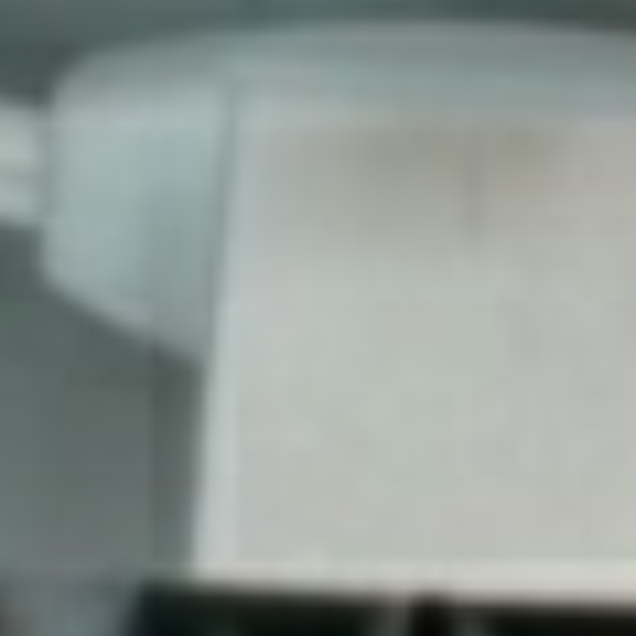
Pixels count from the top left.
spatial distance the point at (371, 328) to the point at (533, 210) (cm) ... 1.0
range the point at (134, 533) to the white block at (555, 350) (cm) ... 4.6
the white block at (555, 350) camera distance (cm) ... 8.0
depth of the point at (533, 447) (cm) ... 8.3
